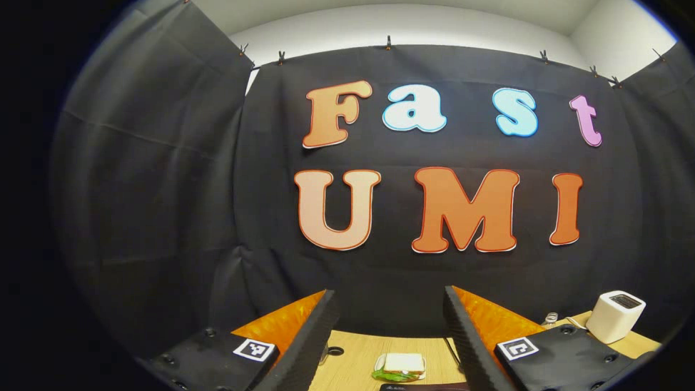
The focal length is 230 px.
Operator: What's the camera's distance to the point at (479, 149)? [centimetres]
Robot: 70.0 centimetres
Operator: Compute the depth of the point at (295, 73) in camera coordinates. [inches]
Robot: 40.9 inches
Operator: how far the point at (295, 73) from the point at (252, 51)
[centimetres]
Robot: 57.4 centimetres
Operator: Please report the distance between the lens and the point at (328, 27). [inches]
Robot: 42.2 inches
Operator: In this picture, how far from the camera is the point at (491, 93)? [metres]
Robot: 0.708 metres
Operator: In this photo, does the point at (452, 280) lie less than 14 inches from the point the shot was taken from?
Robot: Nope
